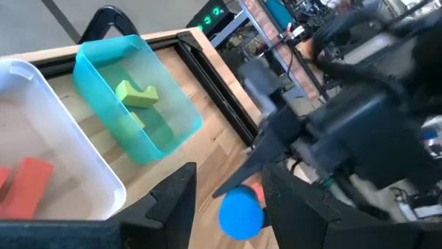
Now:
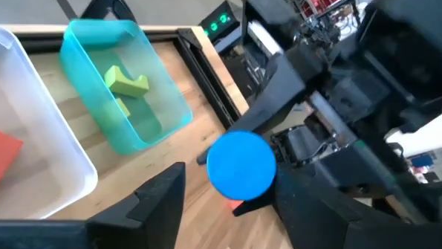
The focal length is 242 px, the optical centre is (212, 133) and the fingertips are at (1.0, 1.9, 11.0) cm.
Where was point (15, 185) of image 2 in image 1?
[52, 205]
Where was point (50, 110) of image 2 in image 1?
[73, 131]
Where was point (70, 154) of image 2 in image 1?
[96, 170]
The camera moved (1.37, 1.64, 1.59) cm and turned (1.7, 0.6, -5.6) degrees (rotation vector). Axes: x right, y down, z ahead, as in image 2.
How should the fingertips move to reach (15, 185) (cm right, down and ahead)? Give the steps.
Match in image 1: (52, 205)
Lens distortion: small
With the camera's turn undone = (52, 205) rotated by (-1.7, -0.6, 5.6) degrees = (40, 197)
Disparity in x = 40 - 15 = 25 px
Pixels from centre = 40 - 212 = -172 px
Depth = (focal length * move right - pixels from centre * move ahead) / disparity = (242 * 1.37 - (-172) * 1.59) / 25 = (331.54 - (-273.48)) / 25 = 605.02 / 25 = 24.2 cm
Right of the camera ~ -20.0 cm
Down from the camera ~ 5.3 cm
Offset = (right, down, depth) - fingertips = (-20.0, 5.3, 24.2) - (1.0, 1.9, 11.0) = (-21.0, 3.4, 13.2) cm
Would closing now pinch that exact spot? no
